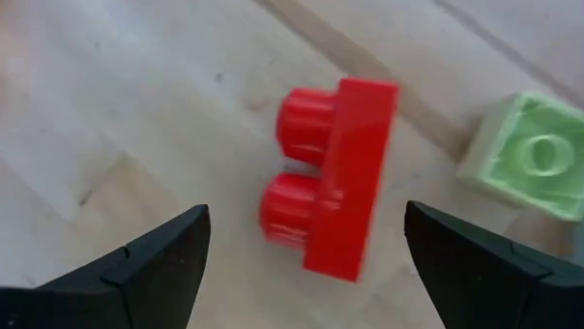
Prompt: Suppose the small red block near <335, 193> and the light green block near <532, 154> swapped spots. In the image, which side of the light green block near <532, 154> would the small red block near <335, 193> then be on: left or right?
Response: right

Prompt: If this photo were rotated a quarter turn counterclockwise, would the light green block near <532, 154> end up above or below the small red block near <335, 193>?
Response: above

